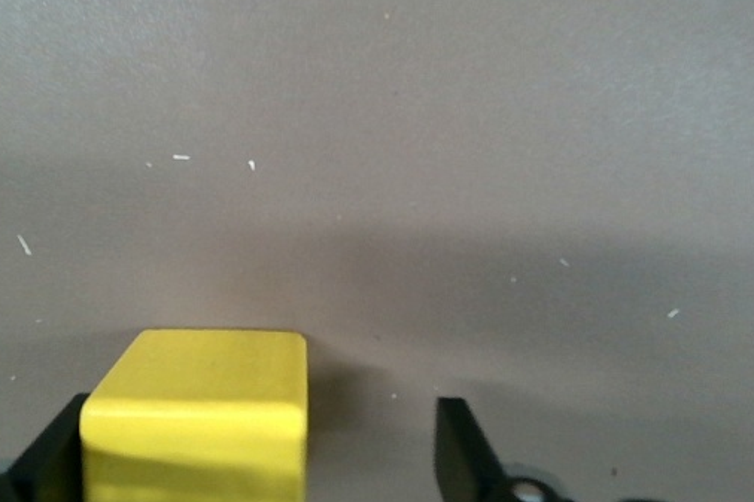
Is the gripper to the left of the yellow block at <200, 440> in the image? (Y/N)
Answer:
N
